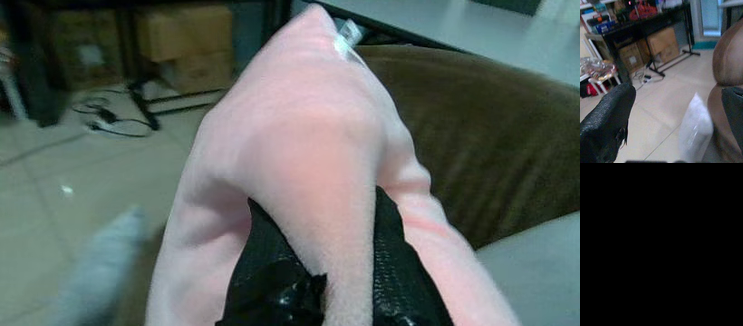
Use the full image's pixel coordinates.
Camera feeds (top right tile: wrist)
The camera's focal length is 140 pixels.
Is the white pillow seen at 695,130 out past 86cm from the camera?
nope

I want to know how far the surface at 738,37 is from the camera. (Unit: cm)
70.7cm

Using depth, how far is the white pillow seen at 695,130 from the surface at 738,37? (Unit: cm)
52.9cm

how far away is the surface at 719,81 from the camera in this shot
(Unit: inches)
30.0in

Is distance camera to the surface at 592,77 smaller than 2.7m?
yep

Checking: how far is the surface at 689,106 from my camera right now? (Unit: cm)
76.3cm

